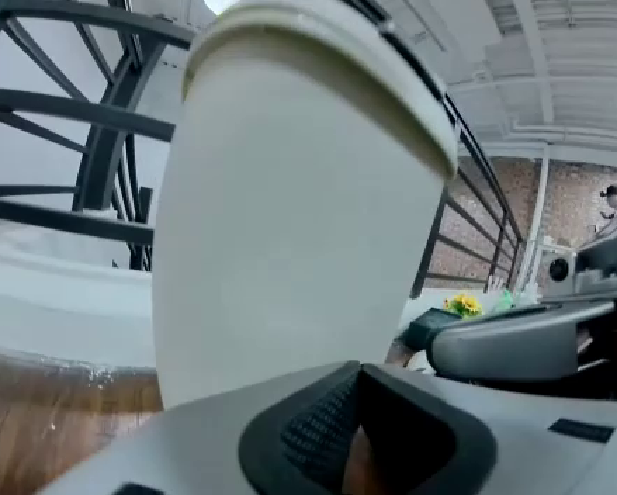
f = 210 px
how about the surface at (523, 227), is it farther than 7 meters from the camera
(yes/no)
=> no
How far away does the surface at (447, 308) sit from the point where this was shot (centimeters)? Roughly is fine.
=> around 90 centimeters
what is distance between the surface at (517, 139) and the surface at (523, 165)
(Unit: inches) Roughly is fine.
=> around 21 inches
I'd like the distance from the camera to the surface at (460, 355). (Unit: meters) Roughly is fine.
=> around 0.07 meters
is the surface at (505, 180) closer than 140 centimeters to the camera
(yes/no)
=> no
